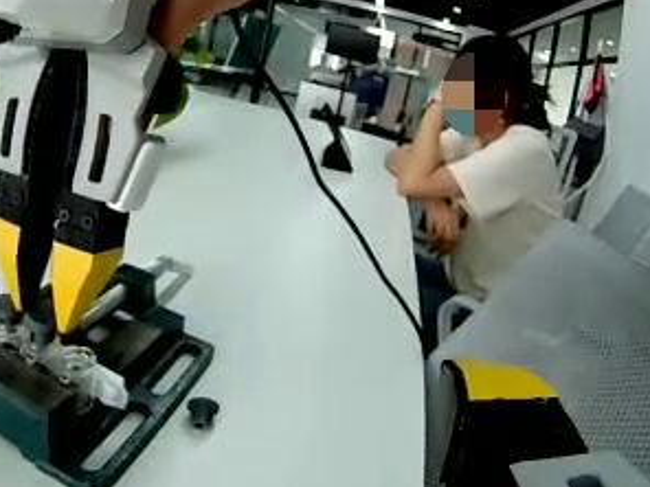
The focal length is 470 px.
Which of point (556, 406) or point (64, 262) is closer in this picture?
point (556, 406)

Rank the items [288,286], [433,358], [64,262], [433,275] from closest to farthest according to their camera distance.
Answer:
[64,262] → [433,358] → [288,286] → [433,275]

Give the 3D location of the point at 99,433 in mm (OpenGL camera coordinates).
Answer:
(-113, -108, -217)

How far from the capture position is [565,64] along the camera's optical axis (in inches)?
173.38

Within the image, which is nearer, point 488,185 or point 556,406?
point 556,406

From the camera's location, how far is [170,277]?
0.397 m

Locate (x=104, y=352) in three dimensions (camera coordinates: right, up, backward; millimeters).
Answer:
(-118, -64, -234)

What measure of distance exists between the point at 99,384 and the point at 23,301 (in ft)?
0.184

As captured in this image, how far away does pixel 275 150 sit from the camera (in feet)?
3.508

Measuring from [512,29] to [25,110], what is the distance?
6.812 meters

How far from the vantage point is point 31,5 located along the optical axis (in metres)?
0.101

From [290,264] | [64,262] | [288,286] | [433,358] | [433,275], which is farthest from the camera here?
[433,275]

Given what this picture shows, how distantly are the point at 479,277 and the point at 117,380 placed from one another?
961mm

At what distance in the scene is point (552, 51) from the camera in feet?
15.499

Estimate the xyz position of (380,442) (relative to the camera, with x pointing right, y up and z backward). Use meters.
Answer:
(0.044, -0.132, -0.293)

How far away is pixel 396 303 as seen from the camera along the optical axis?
49.3 centimetres

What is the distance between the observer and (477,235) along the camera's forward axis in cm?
102.4

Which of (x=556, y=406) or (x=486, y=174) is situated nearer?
(x=556, y=406)

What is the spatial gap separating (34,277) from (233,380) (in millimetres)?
161

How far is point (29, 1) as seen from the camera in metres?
0.100

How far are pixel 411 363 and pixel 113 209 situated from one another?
0.298 meters

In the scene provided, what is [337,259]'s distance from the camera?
559 millimetres
